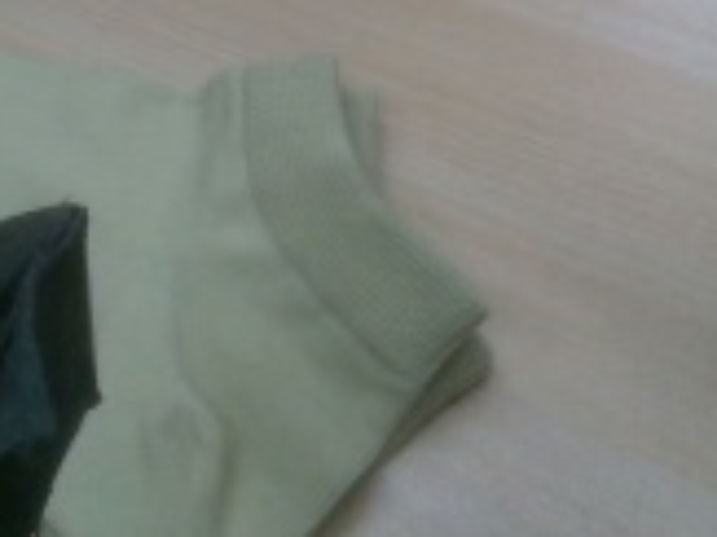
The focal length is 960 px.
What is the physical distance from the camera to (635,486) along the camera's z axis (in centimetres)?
14.6

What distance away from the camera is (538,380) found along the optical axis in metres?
0.157

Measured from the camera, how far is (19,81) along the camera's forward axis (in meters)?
0.204

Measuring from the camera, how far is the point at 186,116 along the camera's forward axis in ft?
0.641

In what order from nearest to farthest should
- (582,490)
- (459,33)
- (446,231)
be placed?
(582,490), (446,231), (459,33)

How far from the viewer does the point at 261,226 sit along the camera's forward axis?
0.176m

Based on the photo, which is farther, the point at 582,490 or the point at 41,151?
the point at 41,151

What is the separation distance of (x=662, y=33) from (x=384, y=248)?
0.083 meters

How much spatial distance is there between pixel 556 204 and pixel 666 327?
30mm

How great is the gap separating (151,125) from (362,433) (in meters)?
0.083

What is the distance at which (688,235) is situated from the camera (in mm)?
171

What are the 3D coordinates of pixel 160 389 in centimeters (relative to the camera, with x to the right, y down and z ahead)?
(-3.3, 2.0, 15.9)

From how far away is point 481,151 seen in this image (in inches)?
7.28

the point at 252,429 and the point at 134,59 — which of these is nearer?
the point at 252,429

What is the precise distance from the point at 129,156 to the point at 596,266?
0.093m

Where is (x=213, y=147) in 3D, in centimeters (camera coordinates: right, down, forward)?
(-2.9, -2.4, 18.9)

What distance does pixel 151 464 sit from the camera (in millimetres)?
152

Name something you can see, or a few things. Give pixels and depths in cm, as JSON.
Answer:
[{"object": "sock", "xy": [160, 297], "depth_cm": 17.0}]
